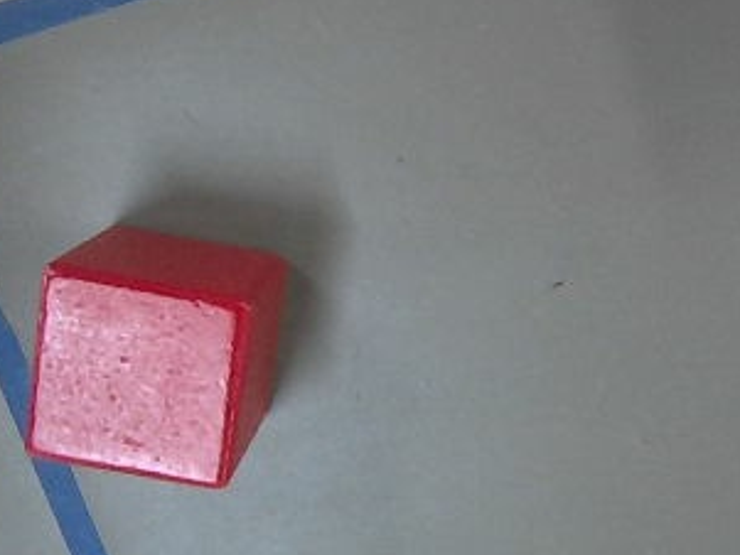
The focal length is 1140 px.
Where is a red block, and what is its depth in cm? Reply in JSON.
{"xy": [156, 367], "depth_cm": 26.9}
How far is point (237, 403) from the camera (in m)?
0.272
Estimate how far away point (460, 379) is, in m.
0.320
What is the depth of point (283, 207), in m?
0.309
